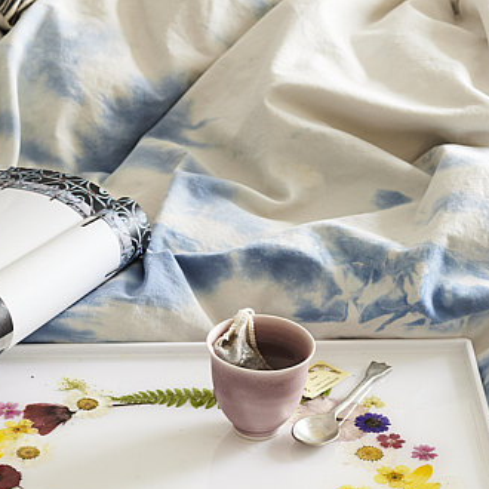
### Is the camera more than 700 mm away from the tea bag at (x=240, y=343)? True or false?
true

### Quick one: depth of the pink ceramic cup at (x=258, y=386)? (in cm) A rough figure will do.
128 cm

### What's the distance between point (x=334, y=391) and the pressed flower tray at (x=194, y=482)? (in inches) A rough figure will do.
6 in

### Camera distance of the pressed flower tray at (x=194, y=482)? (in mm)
1288 mm

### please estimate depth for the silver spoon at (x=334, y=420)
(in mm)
1337 mm

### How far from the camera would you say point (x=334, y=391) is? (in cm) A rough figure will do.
138 cm

